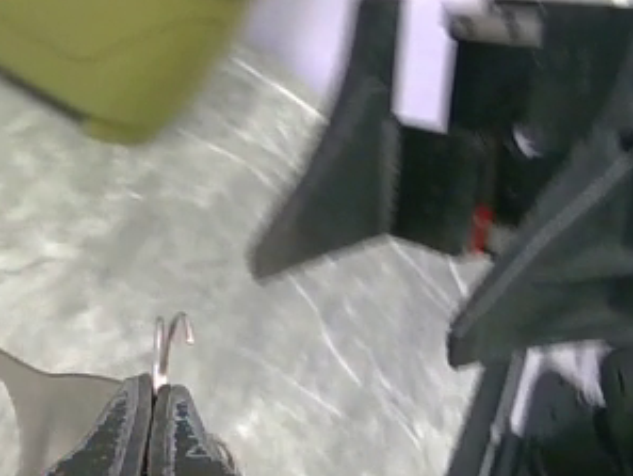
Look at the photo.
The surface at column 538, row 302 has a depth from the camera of 267 mm.
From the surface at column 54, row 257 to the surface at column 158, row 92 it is 136 mm.
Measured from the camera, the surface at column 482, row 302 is 251 mm away.
